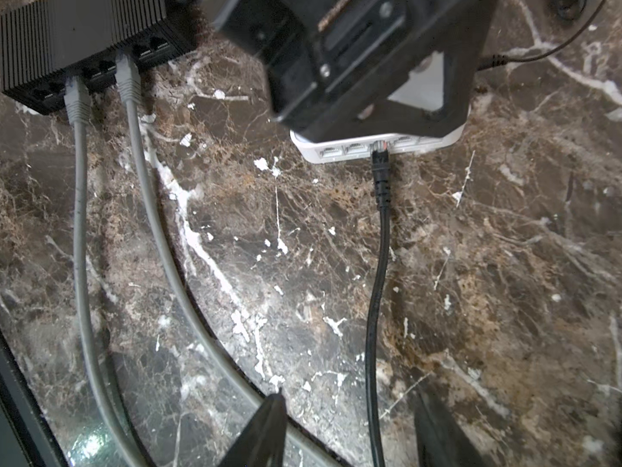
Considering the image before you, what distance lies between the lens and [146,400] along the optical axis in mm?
201

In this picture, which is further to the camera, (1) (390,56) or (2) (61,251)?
(2) (61,251)

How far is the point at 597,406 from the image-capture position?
12.5 centimetres

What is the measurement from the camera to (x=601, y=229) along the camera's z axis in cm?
13.7

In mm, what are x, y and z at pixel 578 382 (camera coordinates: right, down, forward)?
(137, 71, 129)

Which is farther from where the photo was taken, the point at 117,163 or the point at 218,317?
the point at 117,163

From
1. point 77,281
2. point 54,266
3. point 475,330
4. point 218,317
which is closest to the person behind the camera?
point 475,330

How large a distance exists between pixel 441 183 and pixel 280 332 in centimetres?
13.0

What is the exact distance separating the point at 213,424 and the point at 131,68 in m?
0.237

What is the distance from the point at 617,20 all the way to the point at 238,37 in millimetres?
225

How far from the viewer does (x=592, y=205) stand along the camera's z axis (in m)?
0.140

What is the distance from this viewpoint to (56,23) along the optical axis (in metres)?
0.246

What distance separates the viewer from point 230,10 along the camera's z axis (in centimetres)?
8.1

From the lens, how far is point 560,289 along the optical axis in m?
0.138

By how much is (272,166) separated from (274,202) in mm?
24

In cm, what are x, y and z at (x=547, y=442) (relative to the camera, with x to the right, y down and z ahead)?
(12.0, 9.9, 12.9)

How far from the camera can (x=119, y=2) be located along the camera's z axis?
23.2 centimetres
